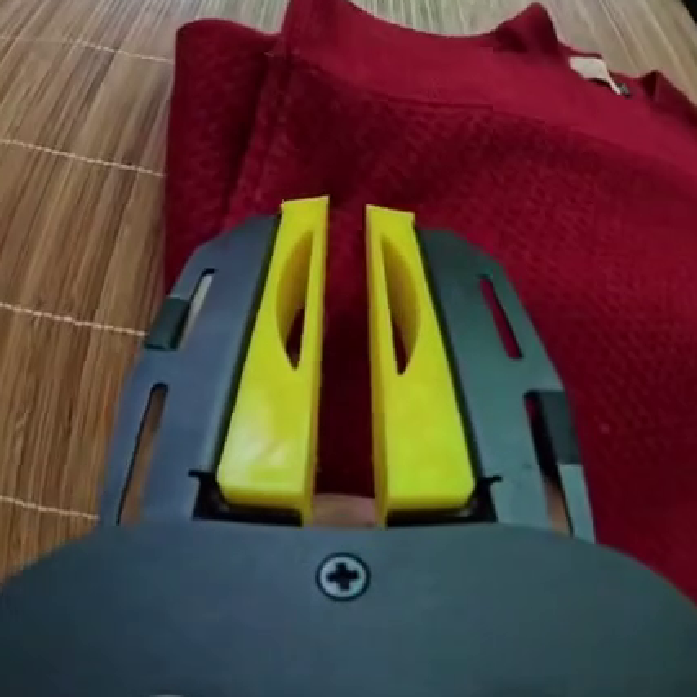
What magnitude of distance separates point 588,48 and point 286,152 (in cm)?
41.2

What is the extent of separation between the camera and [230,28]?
19.3cm

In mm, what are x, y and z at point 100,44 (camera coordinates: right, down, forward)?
(-158, -176, 215)

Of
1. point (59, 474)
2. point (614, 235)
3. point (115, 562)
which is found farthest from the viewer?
point (614, 235)

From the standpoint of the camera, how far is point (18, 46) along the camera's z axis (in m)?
0.197

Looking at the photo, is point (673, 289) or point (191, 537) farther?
point (673, 289)

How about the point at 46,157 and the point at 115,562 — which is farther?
the point at 46,157

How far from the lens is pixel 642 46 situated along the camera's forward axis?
432 millimetres

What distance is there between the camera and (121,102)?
213 millimetres

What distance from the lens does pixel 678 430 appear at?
216 millimetres

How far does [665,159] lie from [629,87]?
146 millimetres

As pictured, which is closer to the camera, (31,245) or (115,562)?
(115,562)

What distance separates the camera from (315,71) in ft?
0.618

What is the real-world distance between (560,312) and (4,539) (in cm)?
26.2

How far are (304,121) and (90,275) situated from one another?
12.3 centimetres

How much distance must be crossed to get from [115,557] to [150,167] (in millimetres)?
210

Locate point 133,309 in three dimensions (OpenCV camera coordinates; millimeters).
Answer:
(-97, -14, 197)

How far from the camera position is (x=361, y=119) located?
0.191m

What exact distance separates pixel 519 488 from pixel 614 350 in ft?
0.563

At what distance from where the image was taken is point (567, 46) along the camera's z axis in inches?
13.29

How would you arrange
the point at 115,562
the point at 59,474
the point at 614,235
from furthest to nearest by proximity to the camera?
1. the point at 614,235
2. the point at 59,474
3. the point at 115,562

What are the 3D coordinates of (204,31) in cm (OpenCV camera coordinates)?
(-7.7, -16.0, 19.3)

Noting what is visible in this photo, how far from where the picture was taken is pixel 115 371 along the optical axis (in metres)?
0.189
